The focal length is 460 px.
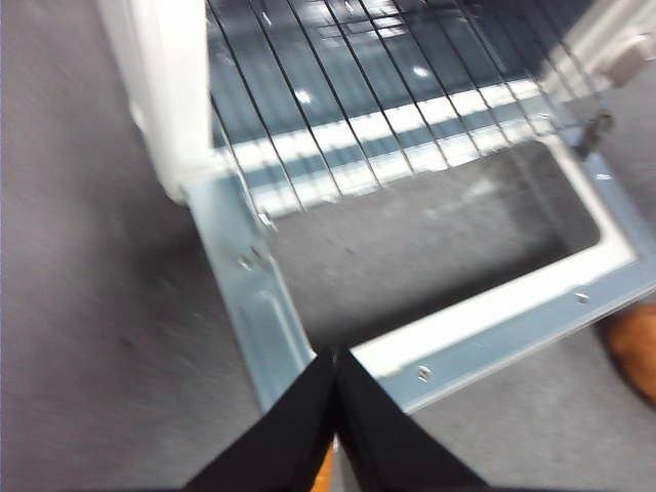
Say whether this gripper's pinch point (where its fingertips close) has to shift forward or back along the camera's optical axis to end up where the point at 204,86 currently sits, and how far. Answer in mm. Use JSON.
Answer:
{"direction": "forward", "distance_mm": 79}

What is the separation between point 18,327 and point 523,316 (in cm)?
29.0

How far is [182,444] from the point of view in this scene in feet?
0.83

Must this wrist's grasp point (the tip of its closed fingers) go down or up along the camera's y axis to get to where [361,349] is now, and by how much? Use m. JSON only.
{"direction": "down", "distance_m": 0.027}

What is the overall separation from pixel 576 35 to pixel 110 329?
35.5 centimetres

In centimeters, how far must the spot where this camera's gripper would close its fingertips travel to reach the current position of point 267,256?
14.9

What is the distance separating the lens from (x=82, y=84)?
0.33 metres

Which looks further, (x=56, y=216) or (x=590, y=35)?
(x=590, y=35)

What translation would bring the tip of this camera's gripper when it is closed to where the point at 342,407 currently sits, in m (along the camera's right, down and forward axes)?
(0.000, 0.004, -0.026)

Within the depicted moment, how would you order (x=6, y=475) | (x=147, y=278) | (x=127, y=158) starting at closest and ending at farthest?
(x=6, y=475) < (x=147, y=278) < (x=127, y=158)

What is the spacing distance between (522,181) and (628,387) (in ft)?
0.56

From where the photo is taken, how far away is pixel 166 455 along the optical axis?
0.25 metres

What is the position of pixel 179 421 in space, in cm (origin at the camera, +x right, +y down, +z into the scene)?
(-8.6, 9.6, 25.7)

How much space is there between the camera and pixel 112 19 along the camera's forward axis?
0.25 m

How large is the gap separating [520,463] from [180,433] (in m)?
0.21

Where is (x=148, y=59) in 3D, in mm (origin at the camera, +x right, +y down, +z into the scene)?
(-72, -71, 178)

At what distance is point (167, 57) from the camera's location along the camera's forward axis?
17.8cm

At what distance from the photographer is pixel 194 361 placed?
0.27m

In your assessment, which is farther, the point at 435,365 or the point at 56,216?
the point at 56,216

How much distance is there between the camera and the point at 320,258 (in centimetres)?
31.7

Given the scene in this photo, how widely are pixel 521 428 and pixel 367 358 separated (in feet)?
0.42

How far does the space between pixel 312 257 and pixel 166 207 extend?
0.332 feet

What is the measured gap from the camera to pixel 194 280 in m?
0.29

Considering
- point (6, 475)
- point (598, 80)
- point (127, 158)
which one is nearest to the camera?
point (6, 475)

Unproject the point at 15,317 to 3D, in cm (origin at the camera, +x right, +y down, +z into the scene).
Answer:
(-17.8, 3.9, 26.0)

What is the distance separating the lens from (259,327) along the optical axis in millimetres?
246

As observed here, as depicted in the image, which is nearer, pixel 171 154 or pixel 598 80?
pixel 171 154
